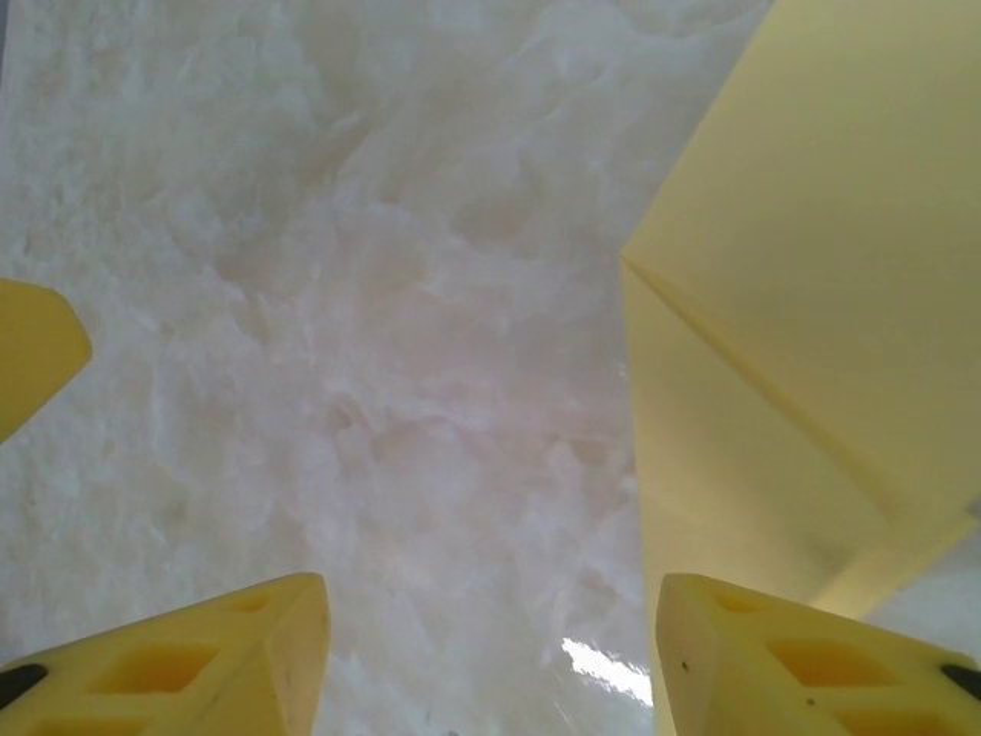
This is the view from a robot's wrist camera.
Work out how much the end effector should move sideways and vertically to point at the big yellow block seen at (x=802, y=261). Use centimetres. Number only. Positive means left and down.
-7.1, -3.6
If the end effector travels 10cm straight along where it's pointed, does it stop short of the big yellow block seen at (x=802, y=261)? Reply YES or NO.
NO
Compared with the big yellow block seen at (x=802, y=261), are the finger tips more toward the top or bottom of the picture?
bottom
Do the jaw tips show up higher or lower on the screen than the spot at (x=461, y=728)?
higher
